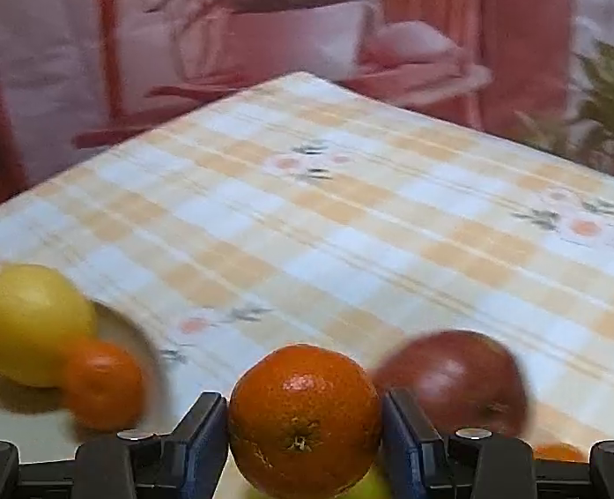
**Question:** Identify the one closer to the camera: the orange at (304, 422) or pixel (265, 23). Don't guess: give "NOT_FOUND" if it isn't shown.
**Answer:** The orange at (304, 422), by the look of it.

